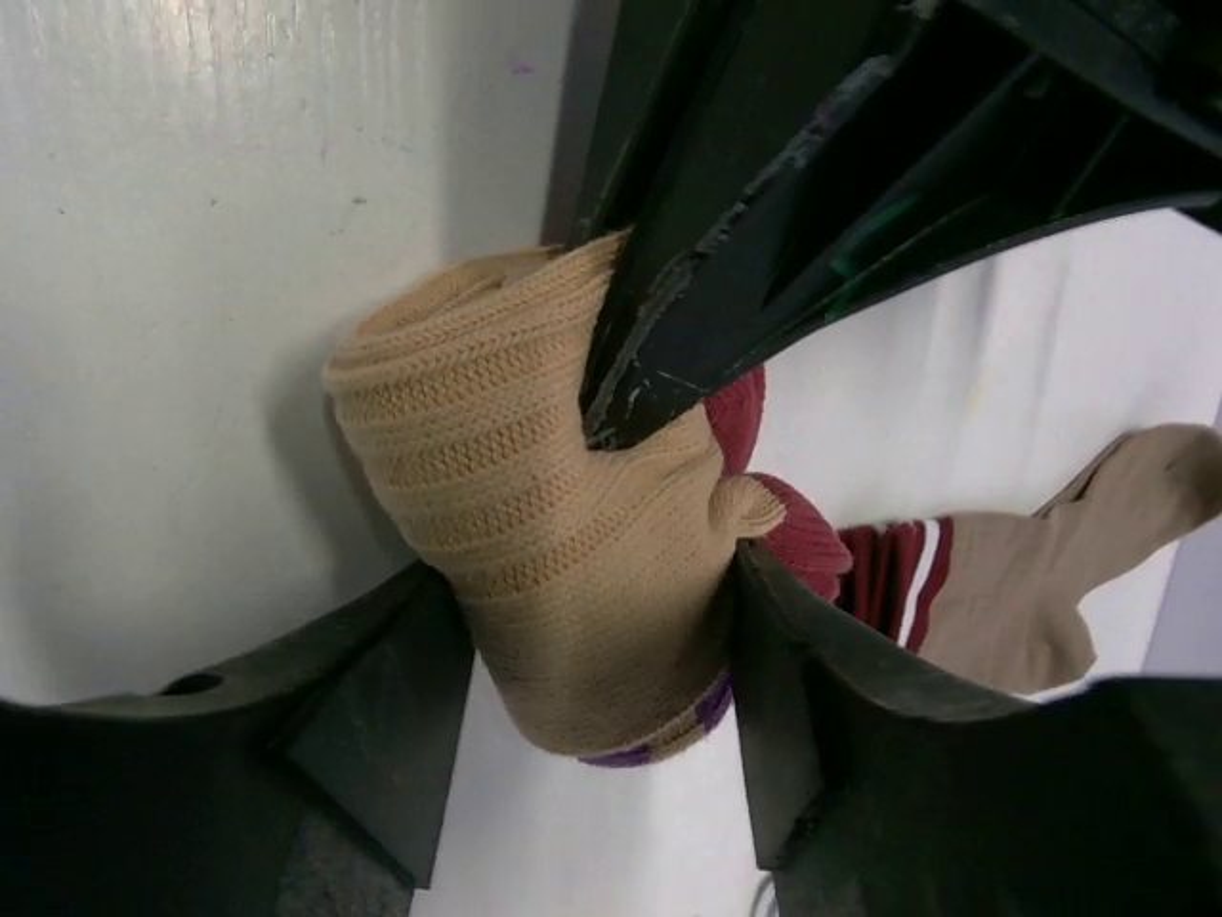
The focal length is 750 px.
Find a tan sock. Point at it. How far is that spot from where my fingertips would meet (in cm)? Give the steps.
Where the fingertips would meet: pixel (599, 548), depth ≈ 14.9 cm
Tan sock: pixel (583, 558), depth ≈ 11.3 cm
Ahead = object depth − fingertip depth = 11.3 − 14.9 = -3.6 cm
Right of the fingertips ≈ -0.1 cm
Down from the fingertips ≈ -0.3 cm
Straight-line distance = √(ahead² + right² + down²) = √((-3.6)² + (-0.1)² + (-0.3)²) = 3.6 cm
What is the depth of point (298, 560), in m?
0.127
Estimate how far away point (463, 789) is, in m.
0.165
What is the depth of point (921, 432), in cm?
24.6
